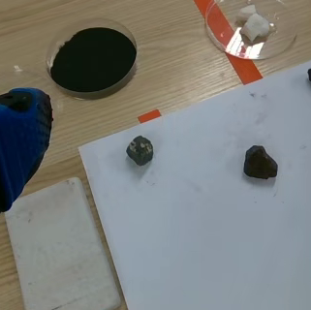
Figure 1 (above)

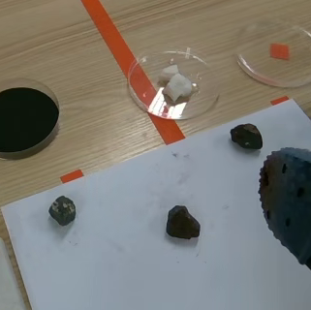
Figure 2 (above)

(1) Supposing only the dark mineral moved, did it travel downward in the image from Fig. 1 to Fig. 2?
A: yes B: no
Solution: A
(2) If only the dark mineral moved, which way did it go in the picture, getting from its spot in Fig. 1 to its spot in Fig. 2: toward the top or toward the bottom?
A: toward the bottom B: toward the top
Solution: A
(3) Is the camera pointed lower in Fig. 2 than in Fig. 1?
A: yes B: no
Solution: B
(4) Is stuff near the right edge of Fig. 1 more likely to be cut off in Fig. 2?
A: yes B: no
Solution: B
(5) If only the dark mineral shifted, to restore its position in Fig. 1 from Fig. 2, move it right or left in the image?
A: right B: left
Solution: A
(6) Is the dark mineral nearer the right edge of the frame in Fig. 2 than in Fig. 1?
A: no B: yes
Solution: A
